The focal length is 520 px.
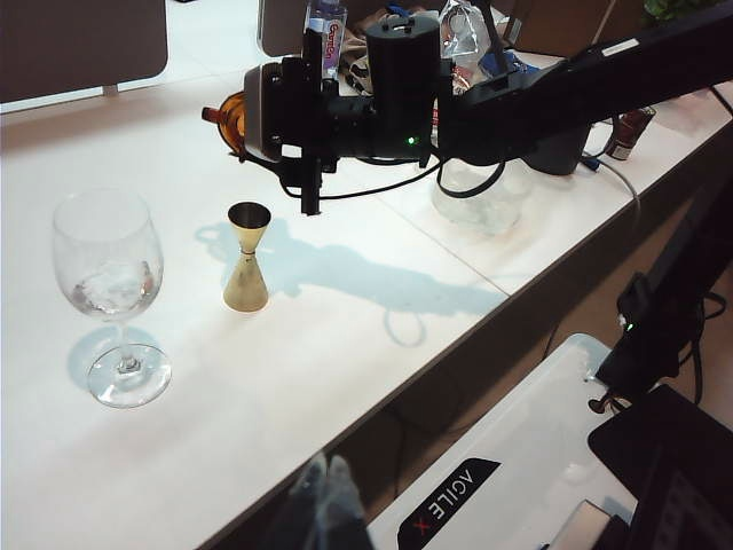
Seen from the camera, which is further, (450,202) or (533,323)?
(533,323)

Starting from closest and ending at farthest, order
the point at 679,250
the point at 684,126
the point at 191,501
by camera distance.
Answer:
the point at 191,501
the point at 679,250
the point at 684,126

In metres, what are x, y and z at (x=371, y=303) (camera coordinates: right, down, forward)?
(-0.006, 0.034, 0.655)

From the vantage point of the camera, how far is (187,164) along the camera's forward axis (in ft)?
2.559

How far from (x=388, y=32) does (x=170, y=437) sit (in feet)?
1.315

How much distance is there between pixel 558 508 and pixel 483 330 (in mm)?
1181

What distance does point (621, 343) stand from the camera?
0.616 meters

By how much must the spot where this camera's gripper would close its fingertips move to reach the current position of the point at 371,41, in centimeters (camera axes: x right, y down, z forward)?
(0.6, -22.8, 32.8)

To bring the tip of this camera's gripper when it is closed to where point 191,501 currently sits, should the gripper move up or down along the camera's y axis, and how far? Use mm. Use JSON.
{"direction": "down", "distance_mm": 153}

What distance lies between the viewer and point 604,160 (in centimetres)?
108.6

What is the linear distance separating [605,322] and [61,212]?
1787 millimetres

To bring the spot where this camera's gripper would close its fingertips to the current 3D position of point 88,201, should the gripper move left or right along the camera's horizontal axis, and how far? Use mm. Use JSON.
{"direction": "left", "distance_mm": 211}

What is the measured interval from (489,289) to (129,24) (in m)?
0.674

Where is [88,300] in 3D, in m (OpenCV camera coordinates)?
(-0.217, 0.018, 0.394)

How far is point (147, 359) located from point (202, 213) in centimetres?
24.8

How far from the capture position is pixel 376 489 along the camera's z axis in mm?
1234

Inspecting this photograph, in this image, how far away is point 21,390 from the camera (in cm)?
48.1

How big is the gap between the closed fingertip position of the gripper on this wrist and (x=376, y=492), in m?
1.231

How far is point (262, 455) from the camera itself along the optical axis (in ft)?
1.591

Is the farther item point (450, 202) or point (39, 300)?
point (450, 202)

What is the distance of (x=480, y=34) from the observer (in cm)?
96.7

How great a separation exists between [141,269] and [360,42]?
832 millimetres

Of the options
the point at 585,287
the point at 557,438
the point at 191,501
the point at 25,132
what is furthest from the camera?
the point at 585,287

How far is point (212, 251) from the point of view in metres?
0.660

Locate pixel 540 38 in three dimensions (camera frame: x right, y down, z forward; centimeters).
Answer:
(44.0, -64.0, 140.5)

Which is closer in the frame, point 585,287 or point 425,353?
point 425,353

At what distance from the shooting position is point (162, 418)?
1.609 ft
